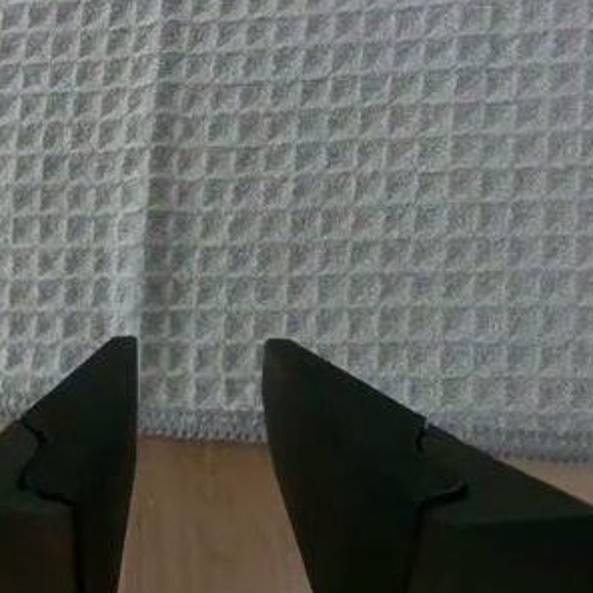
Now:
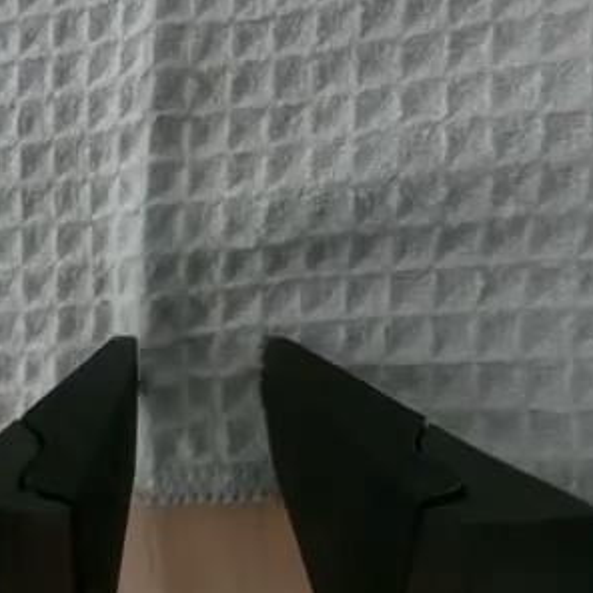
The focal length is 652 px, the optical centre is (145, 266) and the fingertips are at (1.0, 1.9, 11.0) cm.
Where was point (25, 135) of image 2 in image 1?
[47, 147]
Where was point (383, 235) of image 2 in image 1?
[312, 247]
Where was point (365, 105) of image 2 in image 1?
[299, 151]
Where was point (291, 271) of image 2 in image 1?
[247, 270]
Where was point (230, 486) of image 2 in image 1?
[194, 425]
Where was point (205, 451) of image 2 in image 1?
[176, 398]
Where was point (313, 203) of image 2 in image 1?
[263, 221]
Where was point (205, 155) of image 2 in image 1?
[188, 177]
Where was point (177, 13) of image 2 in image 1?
[172, 75]
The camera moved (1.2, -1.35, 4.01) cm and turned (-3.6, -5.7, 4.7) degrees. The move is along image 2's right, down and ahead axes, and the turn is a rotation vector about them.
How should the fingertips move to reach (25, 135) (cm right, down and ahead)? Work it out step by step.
In image 1: (47, 147)
Lens distortion: small
Corrected for the turn = (47, 147) rotated by (3.6, 5.7, -4.7) degrees = (101, 112)
Disparity in x = 101 - 25 = 76 px
Pixels from centre = 101 - 145 = -44 px
Depth = (focal length × move right - pixels from centre × move ahead) / disparity = (652 × 1.2 - (-44) × 4.01) / 76 = (782.4 - (-176.44)) / 76 = 958.84 / 76 = 12.6 cm
Right of the camera = (x - centre x) × depth / focal length = (25 - 145) × 12.6 / 652 = -2.3 cm
Down from the camera = (y - centre y) × depth / focal length = (135 - 266) × 12.6 / 652 = -2.5 cm
From the fingertips = (right, down, depth) - fingertips = (-2.3, -2.5, 12.6) - (1.0, 1.9, 11.0) = (-3.3, -4.4, 1.6) cm
Would the fingertips close on that exact spot? no
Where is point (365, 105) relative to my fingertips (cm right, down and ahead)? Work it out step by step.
In image 1: (299, 151)
Lens distortion: small
Corrected for the turn = (299, 151) rotated by (3.6, 5.7, -4.7) degrees = (360, 89)
Disparity in y = 89 - 105 = -16 px
Pixels from centre = 89 - 266 = -177 px
Depth = (focal length × move down - pixels from centre × move ahead) / disparity = (652 × (-1.35) - (-177) × 4.01) / (-16) = (-880.2 - (-709.77)) / (-16) = -170.43 / (-16) = 10.7 cm
Right of the camera = (x - centre x) × depth / focal length = (365 - 145) × 10.7 / 652 = 3.6 cm
Down from the camera = (y - centre y) × depth / focal length = (105 - 266) × 10.7 / 652 = -2.6 cm
From the fingertips = (right, down, depth) - fingertips = (3.6, -2.6, 10.7) - (1.0, 1.9, 11.0) = (2.6, -4.5, -0.3) cm
Would the fingertips close on that exact spot? no
